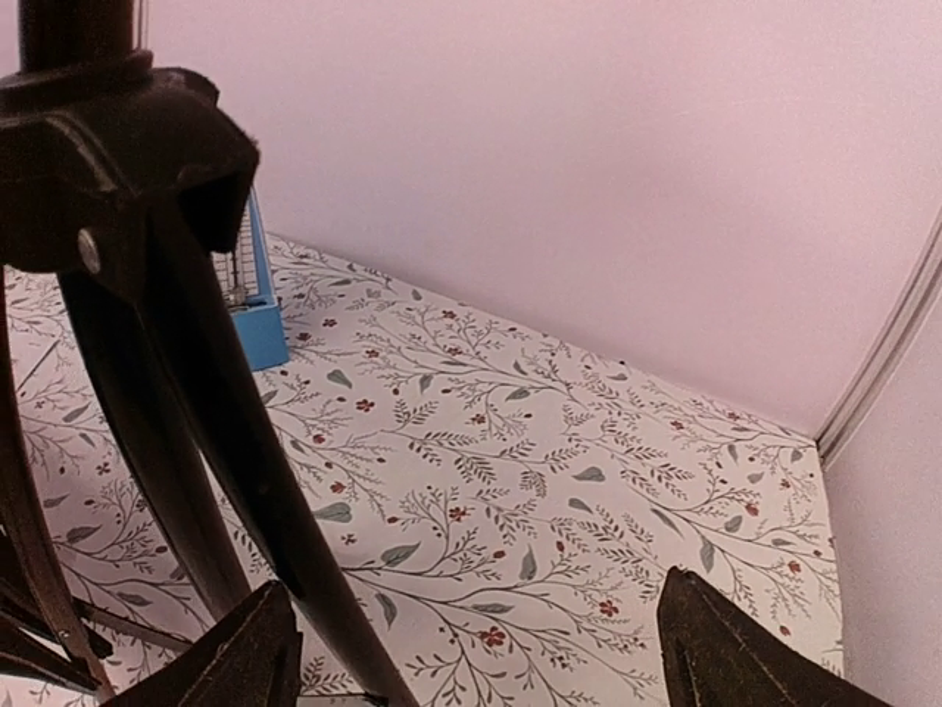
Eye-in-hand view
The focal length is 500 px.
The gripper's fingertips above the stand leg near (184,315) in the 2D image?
no

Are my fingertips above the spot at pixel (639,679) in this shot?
yes

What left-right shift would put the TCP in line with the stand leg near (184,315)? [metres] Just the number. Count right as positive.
-0.042

